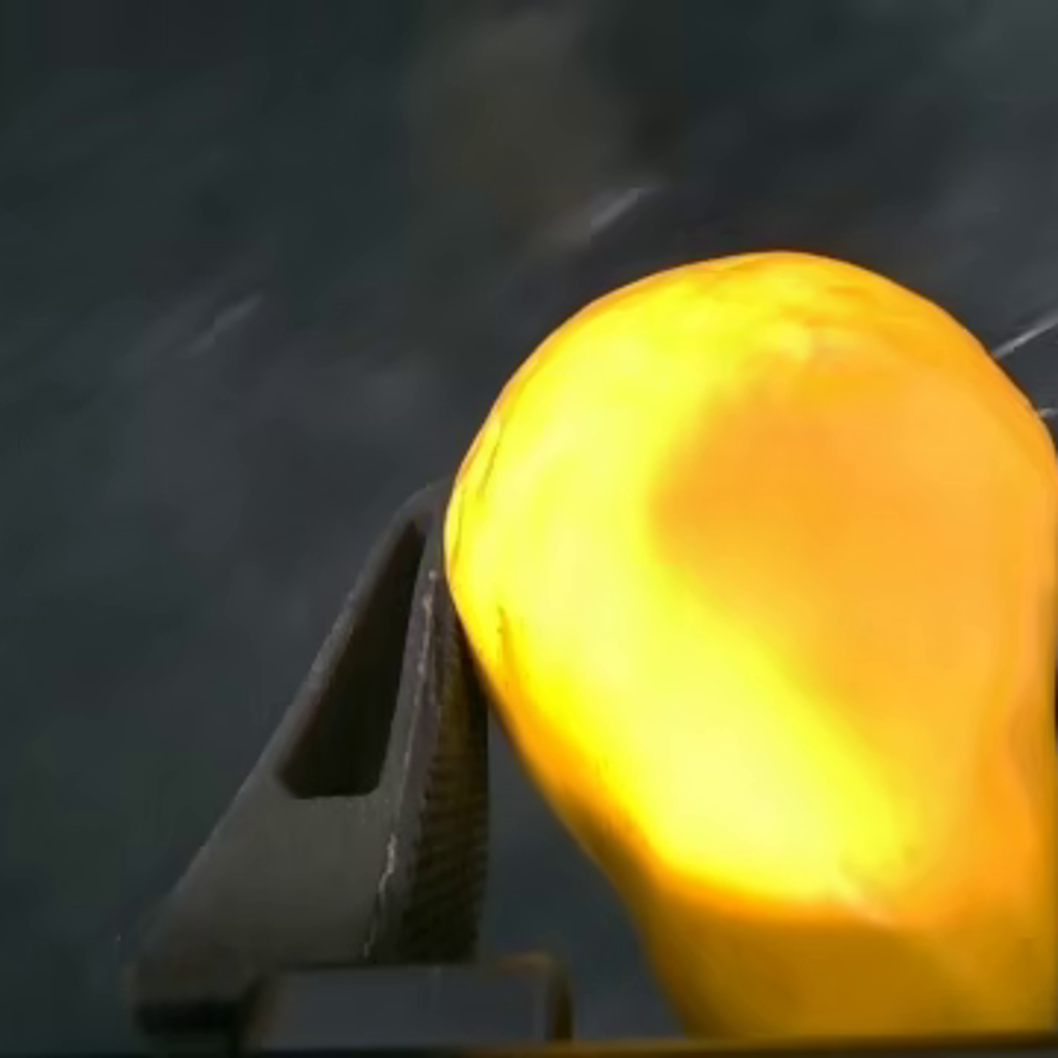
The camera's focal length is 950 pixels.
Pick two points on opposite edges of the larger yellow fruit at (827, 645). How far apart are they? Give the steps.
Real size ≈ 5.5 cm
Edges: (474, 645), (1056, 645)
Size in pixels = 1056 − 474 = 582 px
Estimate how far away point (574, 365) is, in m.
0.09
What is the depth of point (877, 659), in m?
0.08
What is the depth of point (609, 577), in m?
0.08
